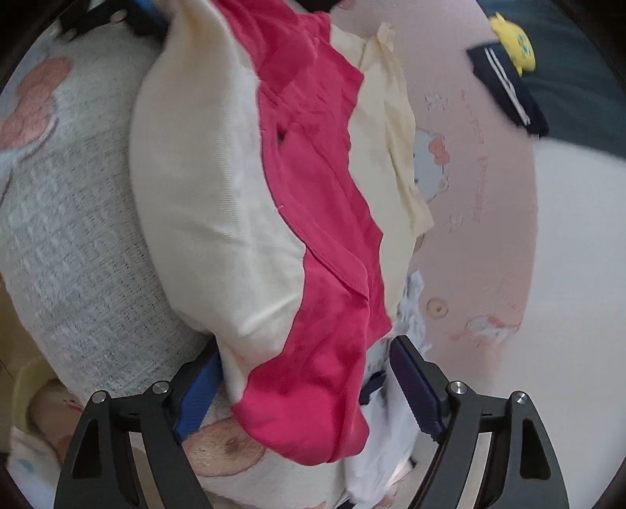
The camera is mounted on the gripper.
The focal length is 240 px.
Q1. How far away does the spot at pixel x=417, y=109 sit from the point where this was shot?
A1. 0.399 m

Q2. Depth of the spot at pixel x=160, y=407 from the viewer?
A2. 0.056 m

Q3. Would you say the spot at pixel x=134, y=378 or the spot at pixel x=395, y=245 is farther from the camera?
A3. The spot at pixel x=395, y=245

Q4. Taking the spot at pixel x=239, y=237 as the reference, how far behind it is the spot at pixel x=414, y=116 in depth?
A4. 0.302 m

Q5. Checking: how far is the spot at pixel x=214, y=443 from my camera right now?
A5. 0.095 m

